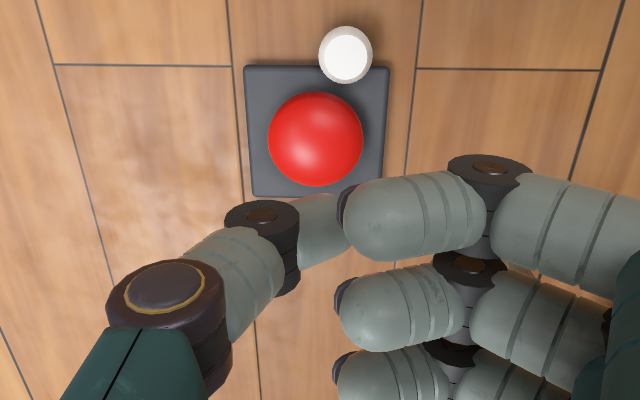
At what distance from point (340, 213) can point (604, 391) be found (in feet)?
0.259

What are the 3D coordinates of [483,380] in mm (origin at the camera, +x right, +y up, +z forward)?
(59, -65, 152)

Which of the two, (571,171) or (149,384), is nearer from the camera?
(149,384)

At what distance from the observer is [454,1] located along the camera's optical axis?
27.8cm

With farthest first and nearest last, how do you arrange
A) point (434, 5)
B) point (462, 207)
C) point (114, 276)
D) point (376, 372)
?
point (114, 276), point (434, 5), point (376, 372), point (462, 207)

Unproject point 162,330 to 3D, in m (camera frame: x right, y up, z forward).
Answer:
(-0.042, -0.035, 0.113)

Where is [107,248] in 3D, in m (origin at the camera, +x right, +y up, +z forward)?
(-0.190, -0.043, 0.378)

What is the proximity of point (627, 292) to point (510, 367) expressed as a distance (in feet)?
0.251

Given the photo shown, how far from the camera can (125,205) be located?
35.7cm

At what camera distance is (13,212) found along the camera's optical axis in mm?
363

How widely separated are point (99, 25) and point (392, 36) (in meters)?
0.202

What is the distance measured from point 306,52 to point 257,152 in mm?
81

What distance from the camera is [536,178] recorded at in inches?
4.82

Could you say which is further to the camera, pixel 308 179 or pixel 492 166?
pixel 308 179

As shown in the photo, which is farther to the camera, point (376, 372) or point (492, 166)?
point (376, 372)

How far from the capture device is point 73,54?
301 mm

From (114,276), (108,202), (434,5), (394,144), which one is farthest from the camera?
(114,276)

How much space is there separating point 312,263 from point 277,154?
13.7cm

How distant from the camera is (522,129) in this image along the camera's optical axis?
0.316 m

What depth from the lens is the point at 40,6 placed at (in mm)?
287

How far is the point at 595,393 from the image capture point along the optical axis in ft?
0.346

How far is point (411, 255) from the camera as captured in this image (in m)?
0.124
